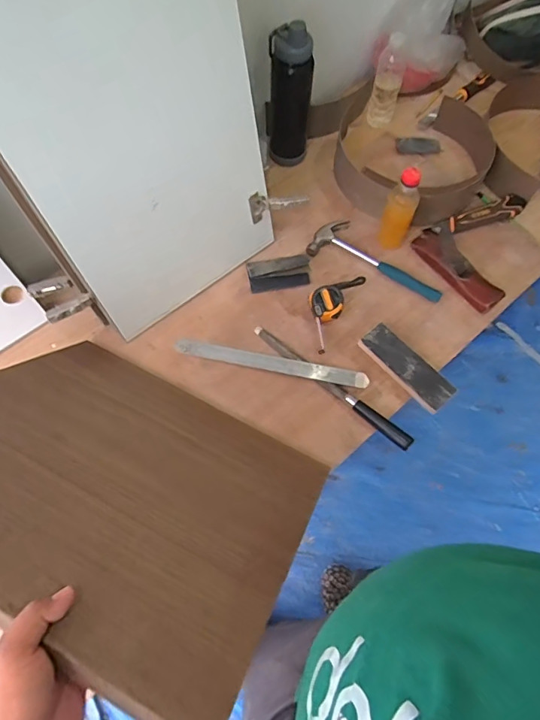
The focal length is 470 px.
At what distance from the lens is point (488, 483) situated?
1.307 metres

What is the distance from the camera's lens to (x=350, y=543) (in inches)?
49.78

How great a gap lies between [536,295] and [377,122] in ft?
2.740

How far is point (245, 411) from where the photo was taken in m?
0.771

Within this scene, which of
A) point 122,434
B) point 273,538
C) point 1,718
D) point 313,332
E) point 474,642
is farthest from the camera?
point 313,332

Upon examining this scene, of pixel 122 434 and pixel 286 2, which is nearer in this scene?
pixel 122 434

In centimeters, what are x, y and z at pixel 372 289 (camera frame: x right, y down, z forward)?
(19.2, -13.1, 87.1)

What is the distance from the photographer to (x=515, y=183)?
91.7 cm

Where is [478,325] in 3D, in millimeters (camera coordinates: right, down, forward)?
(372, -61, 831)

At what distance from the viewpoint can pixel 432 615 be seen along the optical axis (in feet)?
0.942

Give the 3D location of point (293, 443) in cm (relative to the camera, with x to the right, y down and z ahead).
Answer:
(3.8, 13.6, 75.3)

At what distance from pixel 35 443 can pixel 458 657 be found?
1.581ft

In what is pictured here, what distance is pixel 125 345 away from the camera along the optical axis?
0.827 m

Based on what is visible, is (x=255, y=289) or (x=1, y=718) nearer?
(x=1, y=718)

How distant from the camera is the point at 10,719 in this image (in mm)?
321

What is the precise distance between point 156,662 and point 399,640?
0.210 metres

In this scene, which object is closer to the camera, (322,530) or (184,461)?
(184,461)

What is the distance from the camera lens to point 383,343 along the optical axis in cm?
79.4

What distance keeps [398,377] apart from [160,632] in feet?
1.745

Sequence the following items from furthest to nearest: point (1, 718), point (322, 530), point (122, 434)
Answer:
point (322, 530) > point (122, 434) > point (1, 718)

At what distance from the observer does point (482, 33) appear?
108.8 centimetres

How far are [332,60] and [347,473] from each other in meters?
1.045

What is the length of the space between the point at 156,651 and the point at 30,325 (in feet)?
2.014
